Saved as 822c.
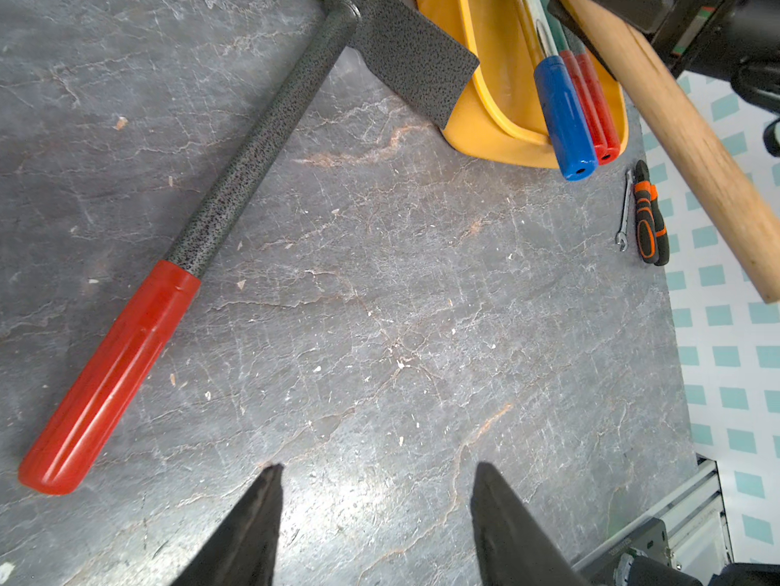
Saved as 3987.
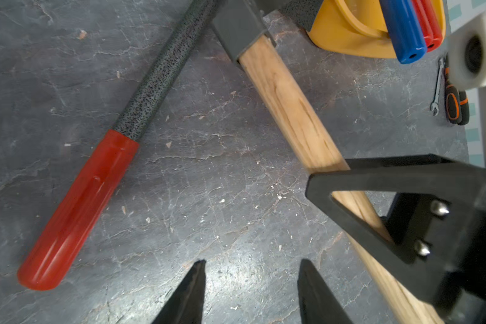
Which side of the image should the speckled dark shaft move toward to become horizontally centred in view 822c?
right
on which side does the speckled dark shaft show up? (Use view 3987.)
left
